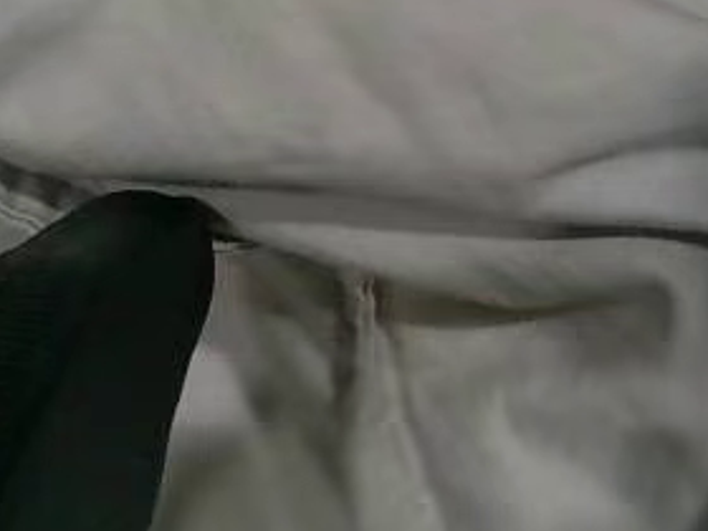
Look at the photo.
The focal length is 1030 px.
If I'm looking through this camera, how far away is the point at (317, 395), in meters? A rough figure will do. Close to 0.11 m.
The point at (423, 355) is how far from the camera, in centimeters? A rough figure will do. The point at (423, 355) sits about 10 cm away.
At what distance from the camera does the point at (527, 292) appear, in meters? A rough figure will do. Roughly 0.09 m.
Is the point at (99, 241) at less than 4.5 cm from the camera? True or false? false
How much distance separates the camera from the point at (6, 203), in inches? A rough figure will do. Approximately 4 in.
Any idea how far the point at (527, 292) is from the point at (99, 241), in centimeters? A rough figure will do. They're about 4 cm apart.
